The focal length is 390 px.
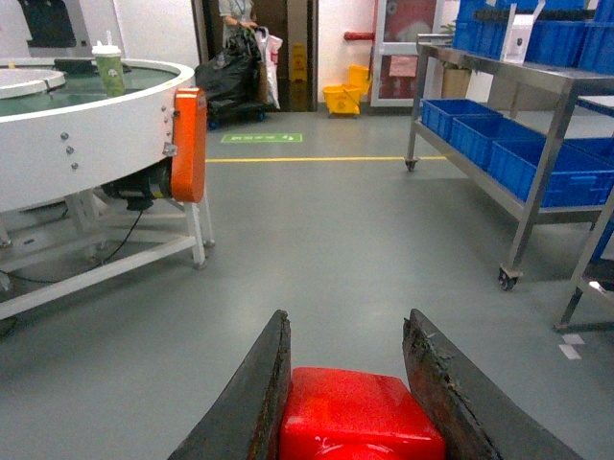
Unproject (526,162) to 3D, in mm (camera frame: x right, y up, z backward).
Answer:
(907, 327, -1622)

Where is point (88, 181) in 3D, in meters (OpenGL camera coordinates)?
(-0.692, 0.180, -1.194)

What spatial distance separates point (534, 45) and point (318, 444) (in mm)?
2247

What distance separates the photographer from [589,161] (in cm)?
172.2

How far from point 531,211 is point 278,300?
3.620 ft

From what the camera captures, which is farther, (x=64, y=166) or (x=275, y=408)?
(x=64, y=166)

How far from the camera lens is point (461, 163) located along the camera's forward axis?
2110 millimetres

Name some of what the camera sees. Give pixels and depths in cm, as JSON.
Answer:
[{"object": "red block", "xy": [361, 416], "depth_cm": 7.7}]

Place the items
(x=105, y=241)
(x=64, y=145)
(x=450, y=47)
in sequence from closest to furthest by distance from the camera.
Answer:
(x=64, y=145), (x=105, y=241), (x=450, y=47)

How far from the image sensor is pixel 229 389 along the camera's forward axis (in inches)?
2.86

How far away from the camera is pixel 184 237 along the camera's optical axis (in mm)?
1798

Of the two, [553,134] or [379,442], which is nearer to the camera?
[379,442]

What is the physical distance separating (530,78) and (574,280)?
0.808 metres

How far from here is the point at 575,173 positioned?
1.521 meters

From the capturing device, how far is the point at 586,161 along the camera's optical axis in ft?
5.702

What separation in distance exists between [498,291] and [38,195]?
5.872 ft

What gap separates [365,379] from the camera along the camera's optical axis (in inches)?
3.63

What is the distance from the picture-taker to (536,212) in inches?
60.89
